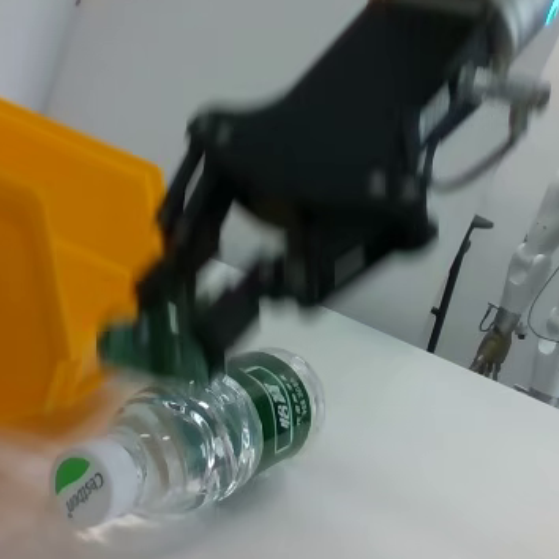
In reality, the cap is 3.3cm wide.
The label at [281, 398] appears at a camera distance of 45.5cm.
